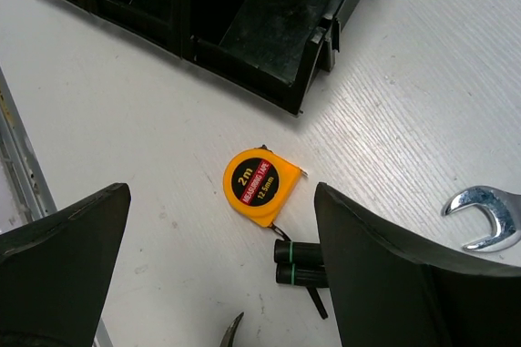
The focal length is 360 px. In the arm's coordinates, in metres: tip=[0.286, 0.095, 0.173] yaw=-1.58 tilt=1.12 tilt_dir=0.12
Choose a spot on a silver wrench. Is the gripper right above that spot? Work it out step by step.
Silver wrench: at (505, 219)
Spot straight below the gripper: (274, 212)
Gap right in the image ~ 0.165 m
Gap up in the image ~ -0.005 m
Image right, in the arm's axes = (cos(yaw), sin(yaw)) = (cos(-1.58), sin(-1.58)) = (-0.009, -1.000)
Image up, in the arm's axes = (-sin(yaw), cos(yaw)) = (1.000, -0.009)
Move = gap right * image right + gap up * image up = 0.165 * (-0.009, -1.000) + (-0.005) * (1.000, -0.009) = (-0.006, -0.165) m
Goal = tip + move = (0.286, 0.095) + (-0.006, -0.165) = (0.280, -0.070) m
Length of the move = sqrt((-0.006)**2 + (-0.165)**2) = 0.165 m
Lined up (within 0.02 m)? 0.165 >= 0.02, so no
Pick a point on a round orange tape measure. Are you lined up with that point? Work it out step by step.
Round orange tape measure: at (262, 186)
Spot straight below the gripper: (274, 212)
Gap right in the image ~ -0.009 m
Gap up in the image ~ 0.021 m
Image right, in the arm's axes = (cos(yaw), sin(yaw)) = (cos(-1.58), sin(-1.58)) = (-0.009, -1.000)
Image up, in the arm's axes = (-sin(yaw), cos(yaw)) = (1.000, -0.009)
Move = gap right * image right + gap up * image up = -0.009 * (-0.009, -1.000) + 0.021 * (1.000, -0.009) = (0.021, 0.009) m
Goal = tip + move = (0.286, 0.095) + (0.021, 0.009) = (0.307, 0.104) m
Length of the move = sqrt(0.021**2 + 0.009**2) = 0.023 m
Lined up (within 0.02 m)? 0.023 >= 0.02, so no
